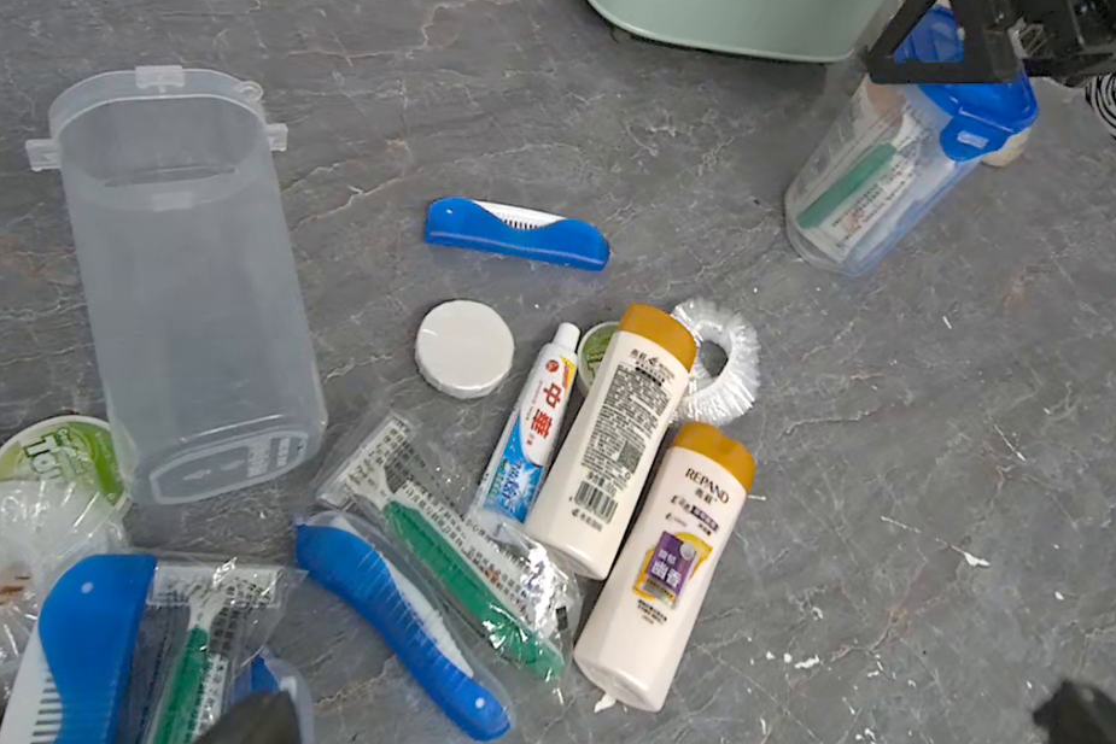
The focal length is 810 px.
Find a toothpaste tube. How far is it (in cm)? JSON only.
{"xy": [542, 415], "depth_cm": 37.0}
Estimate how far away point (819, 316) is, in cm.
49.3
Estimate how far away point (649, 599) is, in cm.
33.2
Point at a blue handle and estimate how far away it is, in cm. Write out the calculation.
Pixel: (340, 561)
Edges: (305, 523), (509, 730)
Span in the image = sqrt((509 - 305)^2 + (730 - 523)^2) = 291 px
Actual span: about 10.5 cm
Depth = focal length * actual span / span in the image = 810 * 10.5 / 291 = 29.2 cm
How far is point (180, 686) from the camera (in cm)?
25.8
